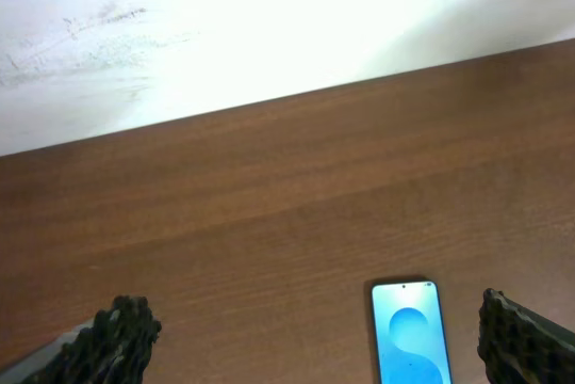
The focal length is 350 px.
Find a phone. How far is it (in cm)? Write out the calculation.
Position in the image: (407, 308)
Endpoints: (375, 337), (443, 331)
Apparent size = √((443 - 375)² + (337 - 331)²) = 68 px
Real size ≈ 7.4 cm
Depth = focal length × real size / apparent size = 350 × 7.4 / 68 = 38.1 cm
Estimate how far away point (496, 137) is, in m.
0.451
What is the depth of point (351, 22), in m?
0.360
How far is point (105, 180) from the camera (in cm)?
42.0
